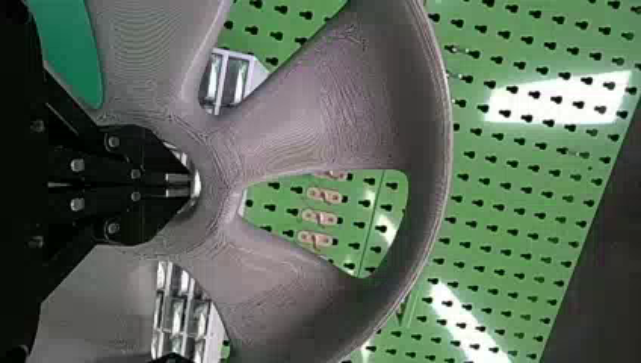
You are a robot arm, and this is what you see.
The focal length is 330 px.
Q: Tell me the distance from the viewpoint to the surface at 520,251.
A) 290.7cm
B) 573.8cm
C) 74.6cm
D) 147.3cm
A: C
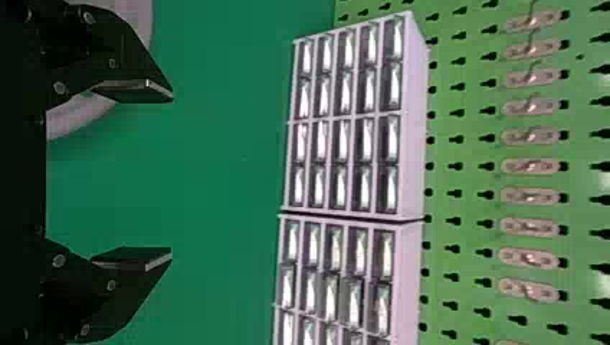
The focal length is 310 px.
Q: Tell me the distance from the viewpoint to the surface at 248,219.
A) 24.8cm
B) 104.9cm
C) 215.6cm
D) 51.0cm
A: D
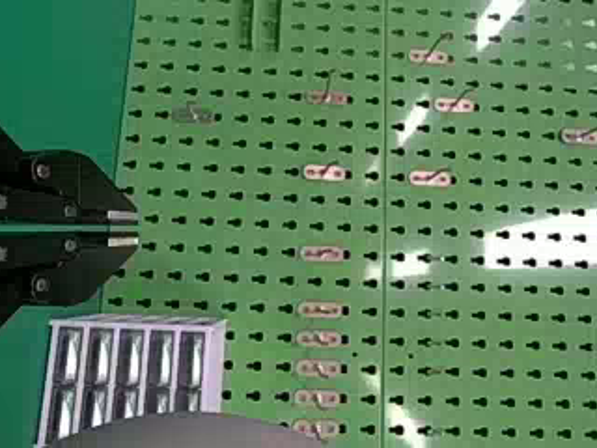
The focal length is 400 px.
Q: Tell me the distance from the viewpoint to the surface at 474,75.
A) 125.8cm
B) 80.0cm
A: B
